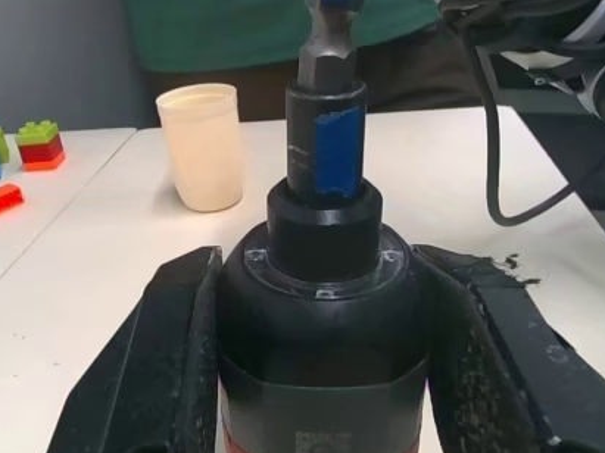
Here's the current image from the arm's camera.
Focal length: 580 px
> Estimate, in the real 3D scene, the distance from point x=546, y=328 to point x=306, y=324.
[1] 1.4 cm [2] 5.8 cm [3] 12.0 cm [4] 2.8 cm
[4]
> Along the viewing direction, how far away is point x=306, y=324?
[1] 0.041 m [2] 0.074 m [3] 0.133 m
[2]
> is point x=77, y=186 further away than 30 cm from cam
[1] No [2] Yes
[2]
